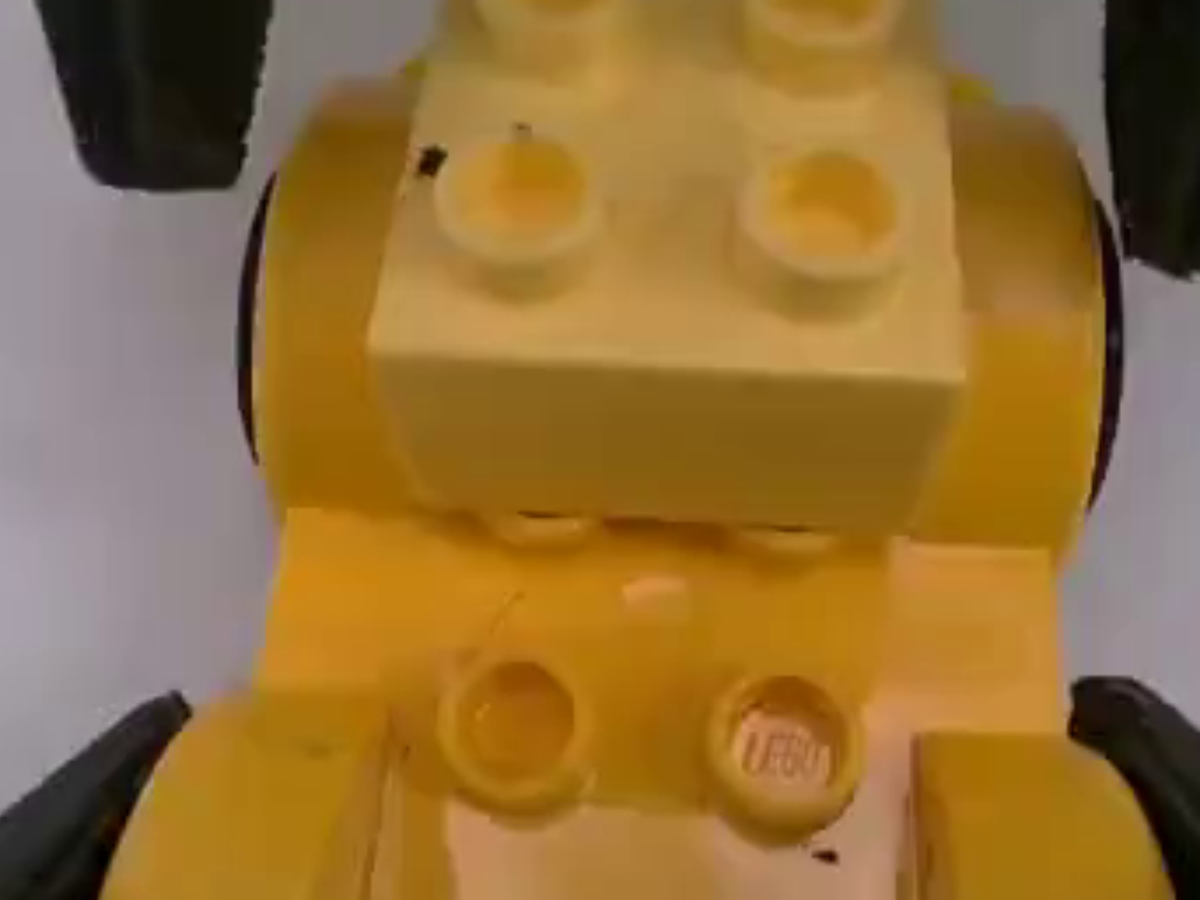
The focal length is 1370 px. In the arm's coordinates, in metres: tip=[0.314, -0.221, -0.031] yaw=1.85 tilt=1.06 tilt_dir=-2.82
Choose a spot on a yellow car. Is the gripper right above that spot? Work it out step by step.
Yellow car: pixel (673, 625)
Going straight down, the gripper lands at: (638, 765)
Gap right in the image ≈ 0.003 m
Gap up in the image ≈ 0.004 m
Image right, in the arm's axes = (cos(yaw), sin(yaw)) = (cos(1.85), sin(1.85)) = (-0.276, 0.961)
Image up, in the arm's axes = (-sin(yaw), cos(yaw)) = (-0.961, -0.276)
Move = gap right × image right + gap up × image up = 0.003 × (-0.276, 0.961) + 0.004 × (-0.961, -0.276) = (-0.005, 0.002) m
New position = tip + move = (0.314, -0.221) + (-0.005, 0.002) = (0.309, -0.219) m
Length of the move = √((-0.005)² + 0.002²) = 0.005 m
Lined up (within 0.02 m)? 0.005 < 0.02, so yes
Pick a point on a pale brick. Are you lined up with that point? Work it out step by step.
Pale brick: pixel (673, 414)
Going straight down, the gripper lands at: (638, 765)
Gap right in the image ≈ 0.004 m
Gap up in the image ≈ 0.011 m
Image right, in the arm's axes = (cos(yaw), sin(yaw)) = (cos(1.85), sin(1.85)) = (-0.276, 0.961)
Image up, in the arm's axes = (-sin(yaw), cos(yaw)) = (-0.961, -0.276)
Move = gap right × image right + gap up × image up = 0.004 × (-0.276, 0.961) + 0.011 × (-0.961, -0.276) = (-0.012, 0.001) m
New position = tip + move = (0.314, -0.221) + (-0.012, 0.001) = (0.302, -0.220) m
Length of the move = √((-0.012)² + 0.001²) = 0.012 m
Lined up (within 0.02 m)? 0.012 < 0.02, so yes
